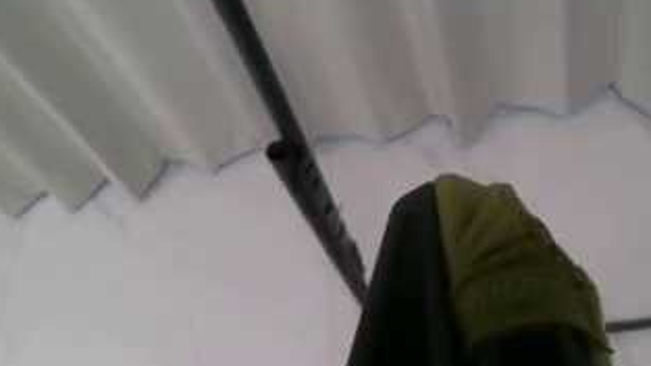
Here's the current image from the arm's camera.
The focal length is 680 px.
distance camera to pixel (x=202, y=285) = 1.51 metres
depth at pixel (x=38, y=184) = 1.66 metres
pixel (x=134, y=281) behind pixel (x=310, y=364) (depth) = 0.24 metres
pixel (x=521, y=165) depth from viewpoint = 1.46 metres
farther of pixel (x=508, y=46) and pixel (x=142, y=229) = pixel (x=142, y=229)
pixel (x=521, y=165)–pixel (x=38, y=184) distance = 1.13 metres
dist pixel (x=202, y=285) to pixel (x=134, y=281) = 0.17 metres
